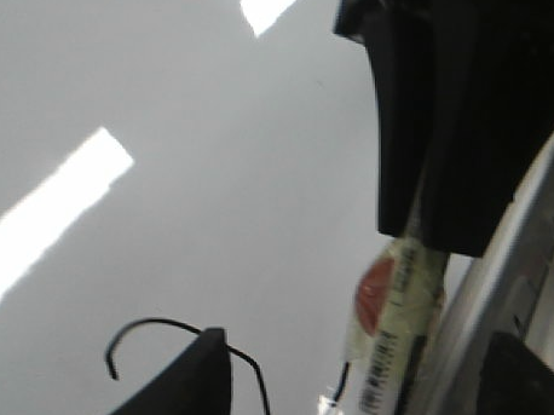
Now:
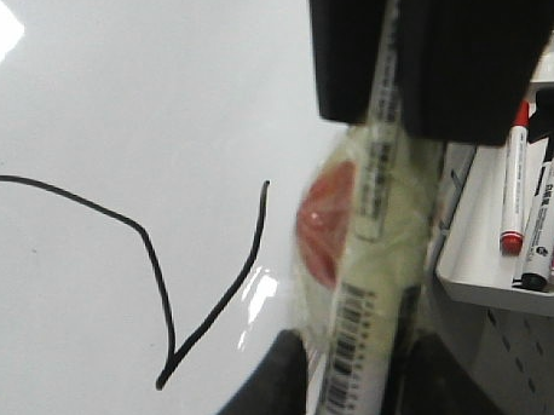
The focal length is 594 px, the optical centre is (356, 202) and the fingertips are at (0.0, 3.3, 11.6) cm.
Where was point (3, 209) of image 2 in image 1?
[157, 346]
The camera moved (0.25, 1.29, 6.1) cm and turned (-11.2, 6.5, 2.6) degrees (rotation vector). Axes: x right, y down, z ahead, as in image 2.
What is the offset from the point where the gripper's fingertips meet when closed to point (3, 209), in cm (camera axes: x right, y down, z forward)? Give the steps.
In image 1: (157, 346)
Lens distortion: small
Without the rotation = (157, 346) rotated by (11.2, -6.5, -2.6) degrees = (90, 241)
Parallax in x = 90 − 3 = 87 px
Pixels from centre = 90 − 356 = -266 px
Depth = (focal length × move right − pixels from centre × move ahead) / parallax = (594 × 0.25 − (-266) × 6.1) / 87 = (148.5 − (-1622.6)) / 87 = 1771.1 / 87 = 20.4 cm
Right of the camera ≈ -12.0 cm
Down from the camera ≈ 0.3 cm
Offset = (right, down, depth) − fingertips = (-12.0, 0.3, 20.4) − (0.0, 3.3, 11.6) = (-12.0, -3.0, 8.8) cm
If I closed now, would that point be between the fingertips? no
